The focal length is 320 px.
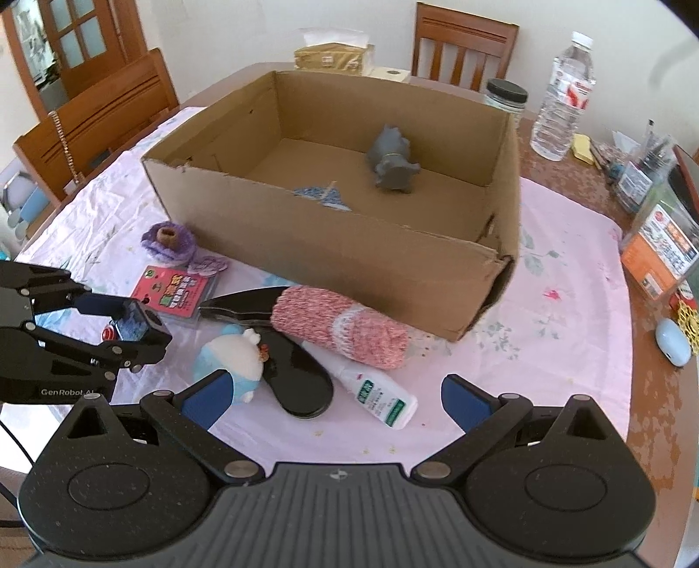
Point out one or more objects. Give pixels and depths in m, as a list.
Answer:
- green label (376, 393): 0.199 m

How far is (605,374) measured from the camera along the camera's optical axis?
8.40 inches

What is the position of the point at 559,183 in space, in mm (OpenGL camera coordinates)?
(315, 166, -363)

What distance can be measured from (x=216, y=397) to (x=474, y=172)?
1.136 ft

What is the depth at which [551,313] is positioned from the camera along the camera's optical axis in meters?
0.251

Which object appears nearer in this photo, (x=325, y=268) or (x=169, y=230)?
(x=325, y=268)

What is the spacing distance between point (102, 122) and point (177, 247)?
526 millimetres

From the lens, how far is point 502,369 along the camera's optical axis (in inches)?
8.90

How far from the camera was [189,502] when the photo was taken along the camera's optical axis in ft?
0.144

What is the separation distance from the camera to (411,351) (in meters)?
0.239

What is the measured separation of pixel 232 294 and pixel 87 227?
0.272 metres

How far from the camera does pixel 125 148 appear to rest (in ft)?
1.452

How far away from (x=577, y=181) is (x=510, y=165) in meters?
0.282

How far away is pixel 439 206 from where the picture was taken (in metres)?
0.323

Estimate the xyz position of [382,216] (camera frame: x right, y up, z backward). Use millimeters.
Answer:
(44, 83, -315)

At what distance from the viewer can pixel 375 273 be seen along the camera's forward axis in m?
0.208

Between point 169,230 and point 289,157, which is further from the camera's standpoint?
point 289,157

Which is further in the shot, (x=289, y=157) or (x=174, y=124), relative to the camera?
(x=174, y=124)
